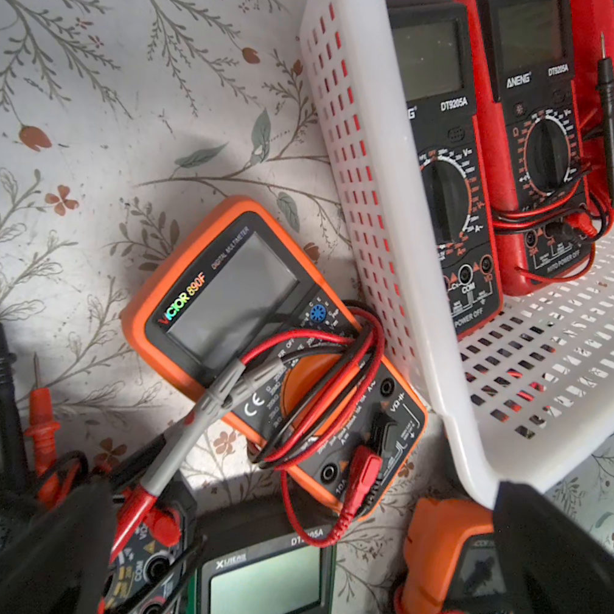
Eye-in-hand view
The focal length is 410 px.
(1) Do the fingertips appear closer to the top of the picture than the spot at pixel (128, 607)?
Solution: Yes.
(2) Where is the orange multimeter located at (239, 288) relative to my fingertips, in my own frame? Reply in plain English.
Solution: I'd say 2.6 cm to the left, 0.1 cm up and 9.6 cm forward.
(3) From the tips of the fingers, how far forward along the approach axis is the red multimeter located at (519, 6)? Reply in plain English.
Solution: 22.3 cm.
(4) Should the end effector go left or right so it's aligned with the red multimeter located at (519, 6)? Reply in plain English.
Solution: Right, I think.
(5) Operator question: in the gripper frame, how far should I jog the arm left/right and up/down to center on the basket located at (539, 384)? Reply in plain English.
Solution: In the gripper's frame, pointing the fingers straight at the basket located at (539, 384) calls for a shift of 13.2 cm to the right and 6.3 cm down.
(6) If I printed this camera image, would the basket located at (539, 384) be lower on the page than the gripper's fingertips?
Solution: No.
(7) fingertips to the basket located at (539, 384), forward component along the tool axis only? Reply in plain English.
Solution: Around 11.1 cm to go.
